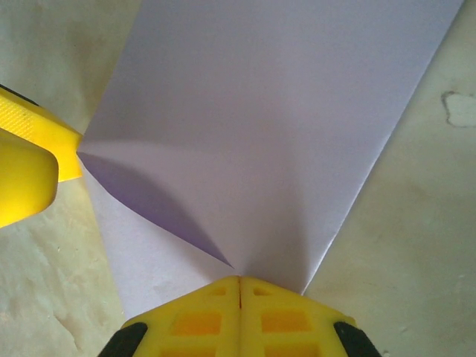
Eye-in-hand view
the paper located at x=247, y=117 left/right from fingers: Right: 0.2cm
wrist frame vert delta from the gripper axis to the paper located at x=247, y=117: Up: 5.1cm
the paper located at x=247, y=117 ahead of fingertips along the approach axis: 2.1cm
